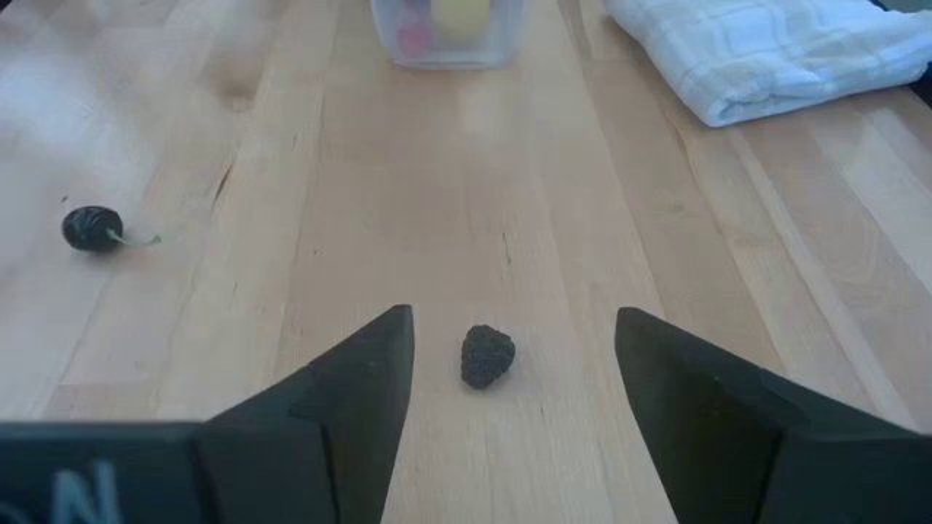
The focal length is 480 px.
> How far does the hand have to reach forward to get level with the small dark berry @ (x=487, y=344)? I need it in millimetres. A rough figure will do. Number only.
88
> Estimate the sideways and vertical offset of the small dark berry @ (x=487, y=344) from the gripper's line of sight. I need it in millimetres. A rough figure will do. Number only. Positive means right and up.
-2, -52
> Still short of the white cloth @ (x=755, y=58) after the jaws advance 600 mm straight ahead? True or false?
False
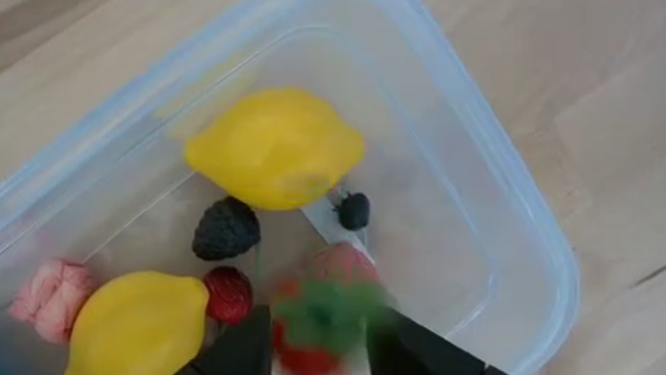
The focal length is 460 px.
> How far does the hand have to reach forward to get level with the tupperware? I need it in millimetres. A rough figure will do. Number only.
110
> Estimate the sideways and vertical offset of the yellow lemon @ (x=278, y=149) from the gripper's line of sight. I need it in millimetres. A rough figure will do. Number only. Positive means right and up.
-6, +32
> Still short of the yellow lemon @ (x=278, y=149) after the jaws advance 30 mm straight ahead? True or false?
True
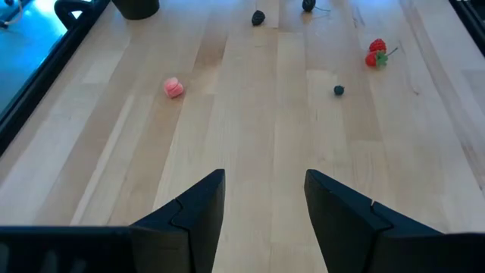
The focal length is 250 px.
> How far does the hand have to reach forward to get level with the red strawberry @ (x=377, y=45)? I need it in millimetres. A rough figure will do. Number only.
322
> Estimate the sideways and vertical offset of the red strawberry @ (x=377, y=45) from the gripper's line of sight. I need it in millimetres. A rough figure will do. Number only. Use signs: + is right and up.
+202, +62
